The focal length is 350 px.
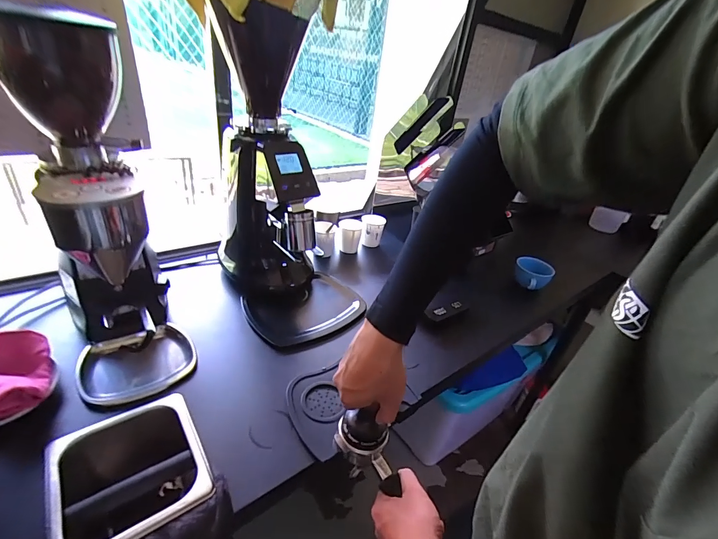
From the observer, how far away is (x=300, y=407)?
55.2 centimetres

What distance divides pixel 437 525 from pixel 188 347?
1.538ft

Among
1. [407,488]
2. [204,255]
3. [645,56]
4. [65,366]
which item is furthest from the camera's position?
[204,255]

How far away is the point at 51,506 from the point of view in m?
0.396

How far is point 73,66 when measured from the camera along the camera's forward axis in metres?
0.436

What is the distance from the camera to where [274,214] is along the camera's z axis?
68.9cm

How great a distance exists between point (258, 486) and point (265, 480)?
0.035ft

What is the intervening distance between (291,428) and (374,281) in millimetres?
455

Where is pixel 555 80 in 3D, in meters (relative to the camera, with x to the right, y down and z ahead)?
(0.156, -0.151, 0.280)

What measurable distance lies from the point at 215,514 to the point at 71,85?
55.8 centimetres

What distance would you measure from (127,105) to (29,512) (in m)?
0.631

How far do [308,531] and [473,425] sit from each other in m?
0.810

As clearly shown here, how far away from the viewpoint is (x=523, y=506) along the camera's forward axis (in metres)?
0.298

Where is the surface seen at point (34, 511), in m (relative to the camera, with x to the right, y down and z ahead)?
(-0.369, 0.275, 0.399)

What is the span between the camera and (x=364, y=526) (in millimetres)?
1243

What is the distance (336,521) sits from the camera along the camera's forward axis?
4.103ft

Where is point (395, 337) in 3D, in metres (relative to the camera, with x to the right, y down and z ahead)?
(0.040, 0.074, 0.383)

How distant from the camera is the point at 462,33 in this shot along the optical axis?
1135 mm

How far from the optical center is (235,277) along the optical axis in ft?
2.593

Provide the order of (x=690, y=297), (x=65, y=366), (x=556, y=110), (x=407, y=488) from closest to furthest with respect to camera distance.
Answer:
(x=690, y=297), (x=556, y=110), (x=407, y=488), (x=65, y=366)

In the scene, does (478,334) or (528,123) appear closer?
(528,123)

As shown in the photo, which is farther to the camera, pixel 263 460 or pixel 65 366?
pixel 65 366
